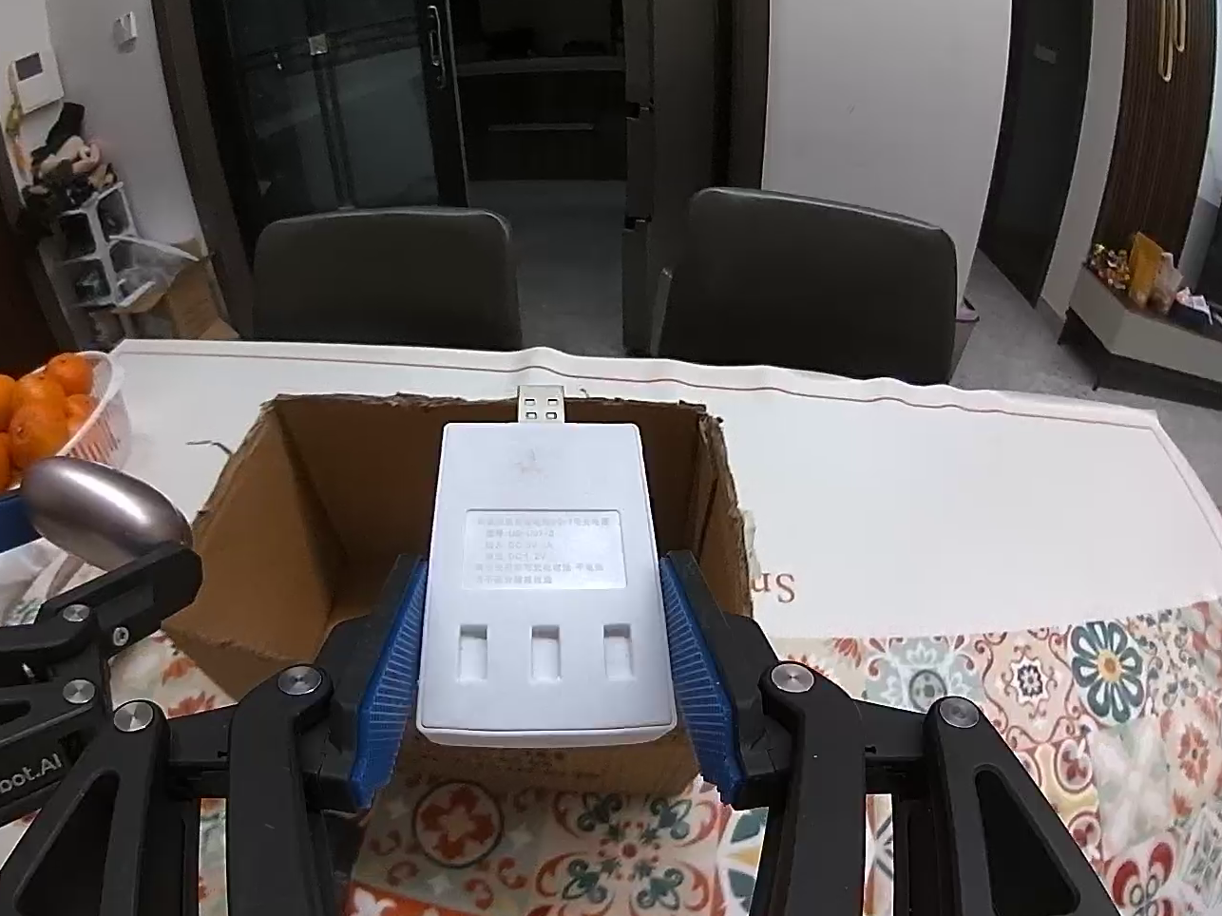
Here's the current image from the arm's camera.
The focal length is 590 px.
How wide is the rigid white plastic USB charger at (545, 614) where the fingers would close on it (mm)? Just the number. 47
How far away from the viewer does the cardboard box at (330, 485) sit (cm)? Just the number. 33.4
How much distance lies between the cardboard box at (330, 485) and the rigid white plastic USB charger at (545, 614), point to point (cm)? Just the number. 25.8
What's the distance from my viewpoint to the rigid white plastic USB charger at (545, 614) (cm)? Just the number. 11.1
